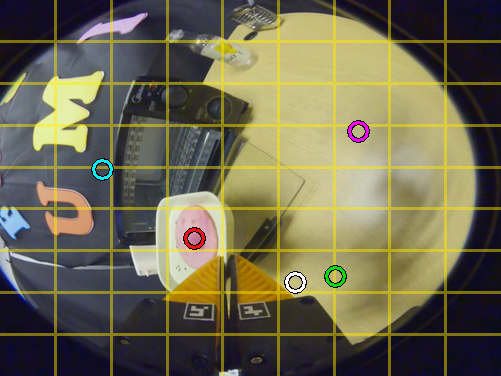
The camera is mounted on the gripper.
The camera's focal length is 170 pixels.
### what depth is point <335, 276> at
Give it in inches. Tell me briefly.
About 6.1 in.

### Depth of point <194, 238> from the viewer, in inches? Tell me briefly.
I'd say 6.7 in.

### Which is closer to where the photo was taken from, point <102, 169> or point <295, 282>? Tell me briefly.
Going with point <295, 282>.

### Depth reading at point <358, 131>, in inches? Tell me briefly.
Point <358, 131> sits about 5.8 in away.

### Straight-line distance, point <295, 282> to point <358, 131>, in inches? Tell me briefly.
The distance is about 9.0 in.

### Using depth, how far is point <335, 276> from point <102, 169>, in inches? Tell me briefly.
That's roughly 29.1 in.

